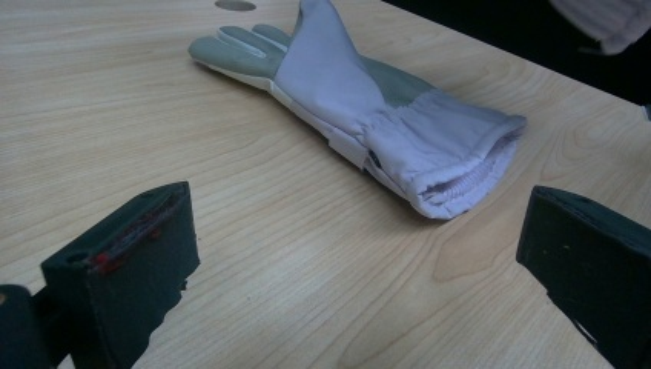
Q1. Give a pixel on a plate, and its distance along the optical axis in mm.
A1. No plate visible

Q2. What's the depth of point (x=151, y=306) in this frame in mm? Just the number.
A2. 68

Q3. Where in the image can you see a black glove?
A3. No black glove in view

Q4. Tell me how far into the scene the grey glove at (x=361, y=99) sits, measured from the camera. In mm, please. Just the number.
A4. 201

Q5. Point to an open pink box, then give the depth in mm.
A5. Can't see any open pink box

